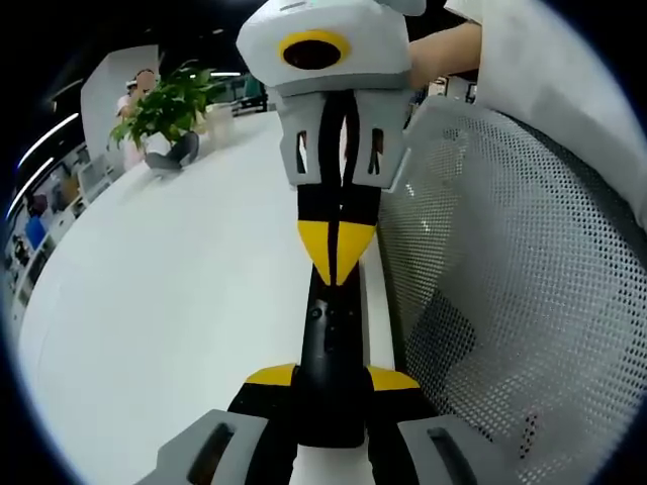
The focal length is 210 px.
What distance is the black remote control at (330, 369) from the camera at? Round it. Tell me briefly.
Close to 0.11 metres.
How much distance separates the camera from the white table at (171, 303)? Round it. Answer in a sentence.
It's 0.16 metres away.
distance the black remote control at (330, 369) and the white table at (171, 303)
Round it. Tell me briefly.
Around 0.16 metres.
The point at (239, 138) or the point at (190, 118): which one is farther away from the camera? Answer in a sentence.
The point at (239, 138) sits farther back.
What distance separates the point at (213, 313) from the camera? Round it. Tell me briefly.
Somewhere near 0.16 metres.
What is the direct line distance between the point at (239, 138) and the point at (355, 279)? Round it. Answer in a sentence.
My estimate is 0.67 metres.
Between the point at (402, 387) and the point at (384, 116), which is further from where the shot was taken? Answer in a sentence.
The point at (384, 116) is farther.
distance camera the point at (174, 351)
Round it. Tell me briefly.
Somewhere near 0.13 metres.
